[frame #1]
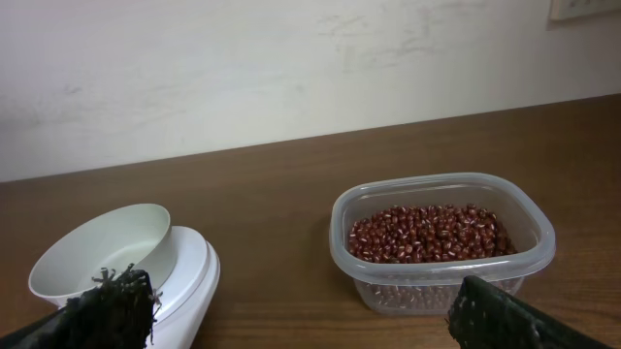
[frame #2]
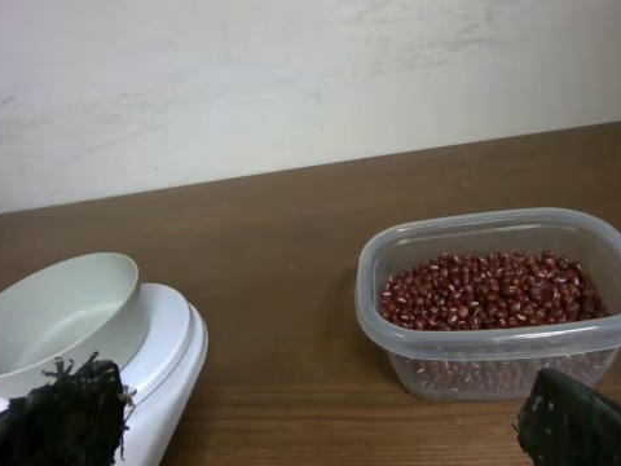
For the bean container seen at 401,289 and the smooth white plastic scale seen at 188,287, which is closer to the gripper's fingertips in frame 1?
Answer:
The bean container.
